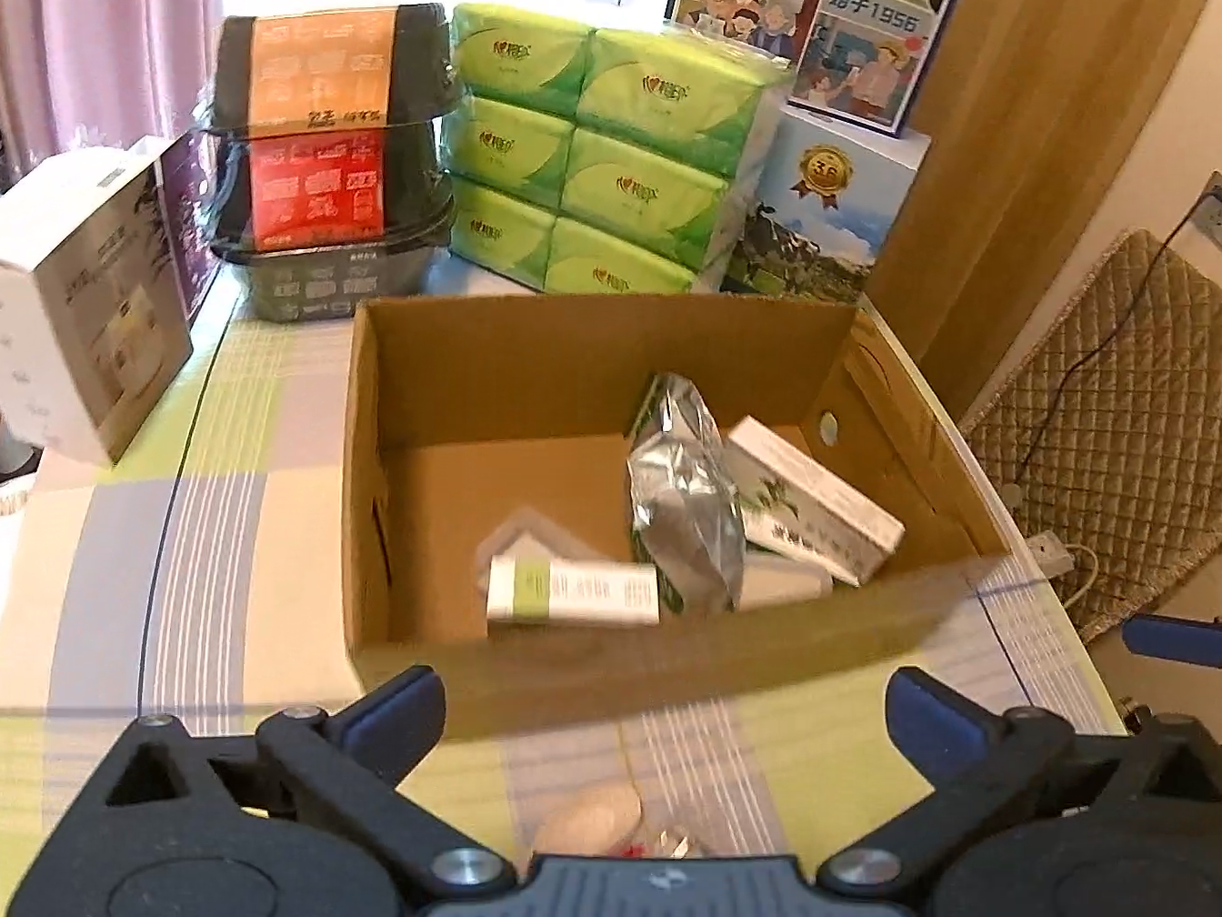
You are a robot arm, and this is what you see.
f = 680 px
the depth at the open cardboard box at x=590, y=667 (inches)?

~11.5 inches.

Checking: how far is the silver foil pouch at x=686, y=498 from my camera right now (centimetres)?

~38.7 centimetres.

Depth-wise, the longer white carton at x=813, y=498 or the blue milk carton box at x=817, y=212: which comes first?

The longer white carton.

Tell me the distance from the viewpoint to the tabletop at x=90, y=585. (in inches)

~12.6 inches.

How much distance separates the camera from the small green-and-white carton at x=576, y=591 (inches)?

~10.8 inches.

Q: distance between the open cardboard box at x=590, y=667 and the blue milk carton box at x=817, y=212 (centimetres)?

~44.5 centimetres.

